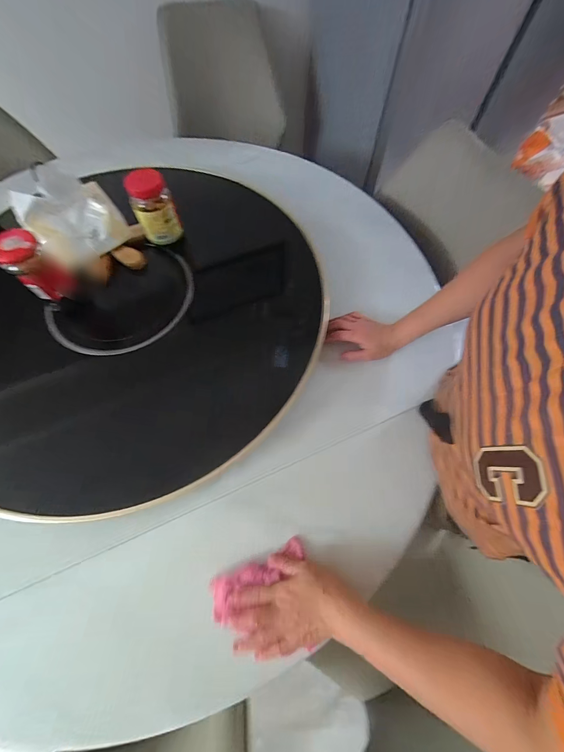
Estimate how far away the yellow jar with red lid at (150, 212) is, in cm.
57.9
